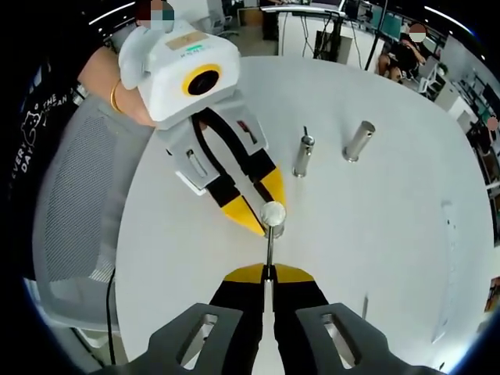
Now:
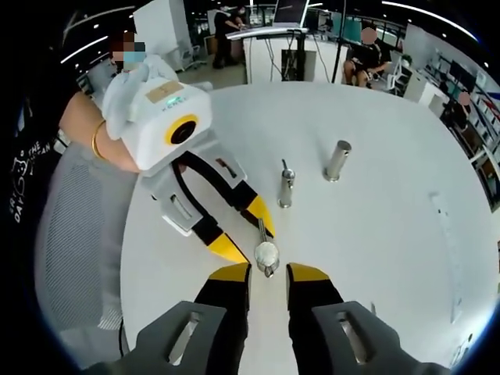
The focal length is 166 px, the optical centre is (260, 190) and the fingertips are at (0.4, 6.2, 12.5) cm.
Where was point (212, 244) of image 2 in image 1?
[227, 206]
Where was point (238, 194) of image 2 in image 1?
[255, 163]
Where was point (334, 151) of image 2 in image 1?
[357, 131]
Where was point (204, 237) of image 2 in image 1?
[218, 197]
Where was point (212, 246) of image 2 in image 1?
[226, 208]
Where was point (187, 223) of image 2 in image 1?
[201, 180]
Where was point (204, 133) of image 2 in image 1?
[228, 91]
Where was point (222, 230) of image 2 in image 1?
[239, 192]
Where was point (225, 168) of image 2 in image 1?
[247, 133]
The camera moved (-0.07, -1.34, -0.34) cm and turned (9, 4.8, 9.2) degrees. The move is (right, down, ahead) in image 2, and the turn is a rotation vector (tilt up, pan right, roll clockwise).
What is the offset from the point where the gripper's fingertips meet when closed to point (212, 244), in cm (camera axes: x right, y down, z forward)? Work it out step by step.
In image 1: (227, 206)
Lens distortion: too large to triangulate
Estimated depth ≈ 13.8 cm
Right of the camera ≈ -4.3 cm
Down from the camera ≈ 4.9 cm
From the fingertips = (right, down, depth) - fingertips = (-4.3, 4.9, 13.8) - (0.4, 6.2, 12.5) = (-4.7, -1.3, 1.3) cm
Is that point where the fingertips would close? maybe
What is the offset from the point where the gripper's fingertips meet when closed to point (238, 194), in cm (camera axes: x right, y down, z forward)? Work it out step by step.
In image 1: (255, 163)
Lens distortion: too large to triangulate
Estimated depth ≈ 16.0 cm
Right of the camera = (x - centre x) × depth / focal length = (238 - 260) × 16.0 / 166 = -2.1 cm
Down from the camera = (y - centre y) × depth / focal length = (194 - 190) × 16.0 / 166 = 0.4 cm
From the fingertips = (right, down, depth) - fingertips = (-2.1, 0.4, 16.0) - (0.4, 6.2, 12.5) = (-2.5, -5.8, 3.5) cm
Is that point where the fingertips would close? no
